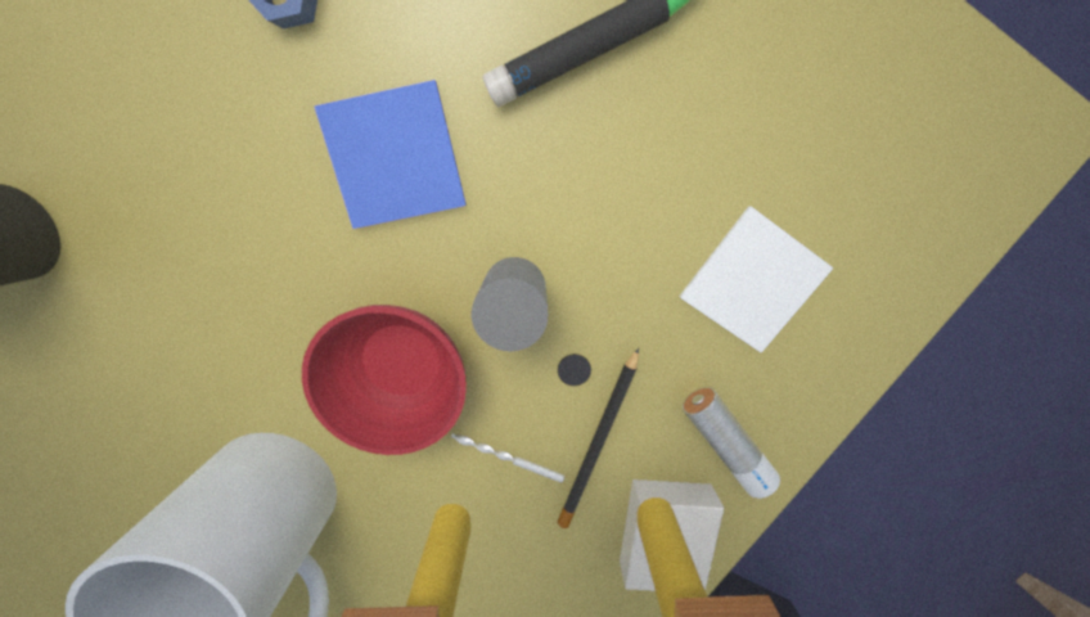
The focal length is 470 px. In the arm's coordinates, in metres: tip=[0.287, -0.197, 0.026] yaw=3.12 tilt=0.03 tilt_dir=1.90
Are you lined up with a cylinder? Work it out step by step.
Cylinder: pixel (510, 305)
Where the gripper would land: (546, 360)
Gap right in the picture ≈ -0.015 m
Gap up in the picture ≈ 0.049 m
Picture right, in the arm's axes = (cos(yaw), sin(yaw)) = (cos(3.12), sin(3.12)) = (-1.000, 0.022)
Picture up, in the arm's axes = (-sin(yaw), cos(yaw)) = (-0.022, -1.000)
Move = gap right * picture right + gap up * picture up = -0.015 * (-1.000, 0.022) + 0.049 * (-0.022, -1.000) = (0.014, -0.049) m
Goal = tip + move = (0.287, -0.197) + (0.014, -0.049) = (0.301, -0.246) m
Length of the move = sqrt(0.014^2 + (-0.049)^2) = 0.051 m
Lined up (within 0.02 m)? 0.051 >= 0.02, so no
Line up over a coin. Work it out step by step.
Coin: pixel (573, 369)
Where the gripper would land: (546, 360)
Gap right in the picture ≈ 0.015 m
Gap up in the picture ≈ -0.005 m
Picture right, in the arm's axes = (cos(yaw), sin(yaw)) = (cos(3.12), sin(3.12)) = (-1.000, 0.022)
Picture up, in the arm's axes = (-sin(yaw), cos(yaw)) = (-0.022, -1.000)
Move = gap right * picture right + gap up * picture up = 0.015 * (-1.000, 0.022) + (-0.005) * (-0.022, -1.000) = (-0.015, 0.005) m
Goal = tip + move = (0.287, -0.197) + (-0.015, 0.005) = (0.272, -0.192) m
Length of the move = sqrt((-0.015)^2 + 0.005^2) = 0.016 m
Already lined up (within 0.02 m)? 0.016 < 0.02, so yes
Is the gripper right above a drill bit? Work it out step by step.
Drill bit: pixel (514, 459)
Where the gripper would land: (546, 360)
Gap right in the picture ≈ -0.021 m
Gap up in the picture ≈ -0.060 m
Picture right, in the arm's axes = (cos(yaw), sin(yaw)) = (cos(3.12), sin(3.12)) = (-1.000, 0.022)
Picture up, in the arm's axes = (-sin(yaw), cos(yaw)) = (-0.022, -1.000)
Move = gap right * picture right + gap up * picture up = -0.021 * (-1.000, 0.022) + (-0.060) * (-0.022, -1.000) = (0.022, 0.060) m
Goal = tip + move = (0.287, -0.197) + (0.022, 0.060) = (0.309, -0.137) m
Length of the move = sqrt(0.022^2 + 0.060^2) = 0.064 m
Lined up (within 0.02 m)? 0.064 >= 0.02, so no
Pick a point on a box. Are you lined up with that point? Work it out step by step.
Box: pixel (692, 518)
Where the gripper would land: (546, 360)
Gap right in the picture ≈ 0.080 m
Gap up in the picture ≈ -0.092 m
Picture right, in the arm's axes = (cos(yaw), sin(yaw)) = (cos(3.12), sin(3.12)) = (-1.000, 0.022)
Picture up, in the arm's axes = (-sin(yaw), cos(yaw)) = (-0.022, -1.000)
Move = gap right * picture right + gap up * picture up = 0.080 * (-1.000, 0.022) + (-0.092) * (-0.022, -1.000) = (-0.078, 0.094) m
Goal = tip + move = (0.287, -0.197) + (-0.078, 0.094) = (0.209, -0.103) m
Length of the move = sqrt((-0.078)^2 + 0.094^2) = 0.122 m
Lined up (within 0.02 m)? 0.122 >= 0.02, so no
